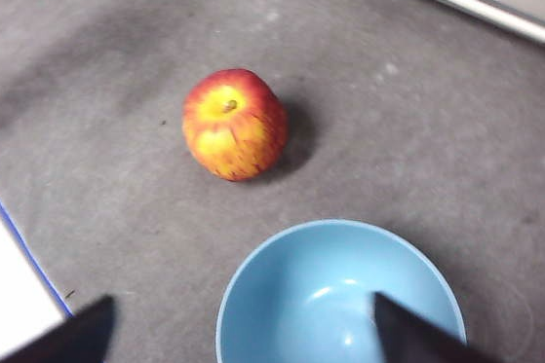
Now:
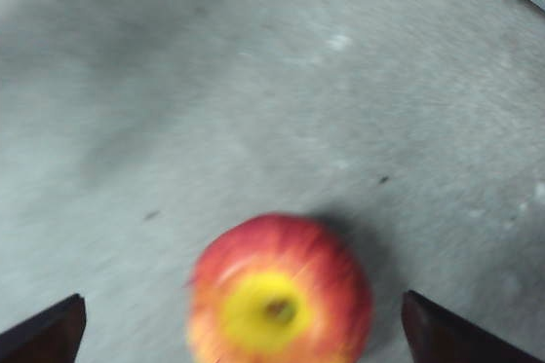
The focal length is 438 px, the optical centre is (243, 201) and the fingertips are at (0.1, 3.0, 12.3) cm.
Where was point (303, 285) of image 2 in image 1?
[239, 87]
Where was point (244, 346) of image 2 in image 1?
[209, 121]
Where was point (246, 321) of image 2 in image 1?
[211, 113]
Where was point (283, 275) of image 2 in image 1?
[229, 87]
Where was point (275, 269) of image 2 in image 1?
[225, 84]
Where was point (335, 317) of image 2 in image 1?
[257, 100]
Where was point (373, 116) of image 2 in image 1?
[293, 49]
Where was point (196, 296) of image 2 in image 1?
[185, 112]
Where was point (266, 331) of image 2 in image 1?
[221, 114]
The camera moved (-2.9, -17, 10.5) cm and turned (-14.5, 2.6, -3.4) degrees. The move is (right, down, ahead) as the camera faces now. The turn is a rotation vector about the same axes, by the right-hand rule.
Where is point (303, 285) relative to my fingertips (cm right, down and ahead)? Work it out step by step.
In image 1: (239, 87)
Lens distortion: small
With the camera's turn undone = (239, 87) rotated by (14.5, -2.6, 3.4) degrees = (229, -44)
Disparity in y = -44 - 285 = -329 px
Pixels from centre = -44 - 201 = -245 px
Depth = (focal length × move down - pixels from centre × move ahead) / disparity = (438 × (-17) - (-245) × 10.5) / (-329) = (-7446 - (-2572.5)) / (-329) = -4873.5 / (-329) = 14.8 cm
Right of the camera = (x - centre x) × depth / focal length = (303 - 243) × 14.8 / 438 = 2.0 cm
Down from the camera = (y - centre y) × depth / focal length = (285 - 201) × 14.8 / 438 = 2.8 cm
From the fingertips = (right, down, depth) - fingertips = (2.0, 2.8, 14.8) - (0.1, 3.0, 12.3) = (1.9, -0.2, 2.5) cm
Is that point where the fingertips would close? no
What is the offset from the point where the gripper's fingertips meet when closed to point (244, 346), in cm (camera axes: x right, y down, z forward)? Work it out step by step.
In image 1: (209, 121)
Lens distortion: small
With the camera's turn undone = (209, 121) rotated by (14.5, -2.6, 3.4) degrees = (194, -5)
Disparity in y = -5 - 346 = -351 px
Pixels from centre = -5 - 201 = -206 px
Depth = (focal length × move down - pixels from centre × move ahead) / disparity = (438 × (-17) - (-206) × 10.5) / (-351) = (-7446 - (-2163)) / (-351) = -5283 / (-351) = 15.1 cm
Right of the camera = (x - centre x) × depth / focal length = (244 - 243) × 15.1 / 438 = 0.0 cm
Down from the camera = (y - centre y) × depth / focal length = (346 - 201) × 15.1 / 438 = 5.0 cm
From the fingertips = (right, down, depth) - fingertips = (0.0, 5.0, 15.1) - (0.1, 3.0, 12.3) = (-0.1, 2.0, 2.8) cm
Is that point where the fingertips would close? no
